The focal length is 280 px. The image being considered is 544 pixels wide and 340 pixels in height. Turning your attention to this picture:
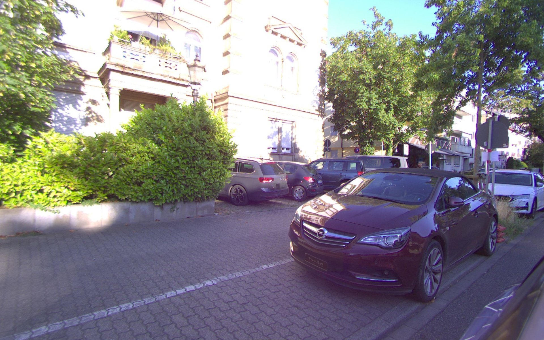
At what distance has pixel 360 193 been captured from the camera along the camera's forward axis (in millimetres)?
3978

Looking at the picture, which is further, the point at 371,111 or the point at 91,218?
the point at 371,111

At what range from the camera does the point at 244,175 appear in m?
8.76

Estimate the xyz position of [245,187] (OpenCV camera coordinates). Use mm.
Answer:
(-698, 611, 8701)

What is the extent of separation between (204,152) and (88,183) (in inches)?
94.5

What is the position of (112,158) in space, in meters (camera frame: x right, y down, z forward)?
(-3.02, -0.16, 5.47)

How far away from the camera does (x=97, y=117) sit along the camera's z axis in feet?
38.8

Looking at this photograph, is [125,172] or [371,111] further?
[371,111]

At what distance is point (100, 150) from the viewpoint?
5.70 metres

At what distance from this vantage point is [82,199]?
5.35m

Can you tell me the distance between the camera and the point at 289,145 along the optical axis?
1735 centimetres

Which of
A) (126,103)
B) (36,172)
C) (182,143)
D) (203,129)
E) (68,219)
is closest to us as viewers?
(36,172)

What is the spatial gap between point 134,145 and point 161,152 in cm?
55

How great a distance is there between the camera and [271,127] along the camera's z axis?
53.7ft

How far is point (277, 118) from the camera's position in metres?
16.5

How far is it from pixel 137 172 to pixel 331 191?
397 centimetres

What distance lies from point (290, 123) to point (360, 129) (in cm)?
485

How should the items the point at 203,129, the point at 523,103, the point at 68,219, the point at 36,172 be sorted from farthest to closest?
1. the point at 523,103
2. the point at 203,129
3. the point at 68,219
4. the point at 36,172

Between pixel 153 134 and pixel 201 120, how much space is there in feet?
3.63

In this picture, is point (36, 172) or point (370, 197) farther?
point (36, 172)

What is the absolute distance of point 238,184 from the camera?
8860 millimetres

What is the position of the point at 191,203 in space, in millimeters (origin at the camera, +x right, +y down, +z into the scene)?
(-1838, 850, 6774)

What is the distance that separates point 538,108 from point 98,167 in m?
33.3
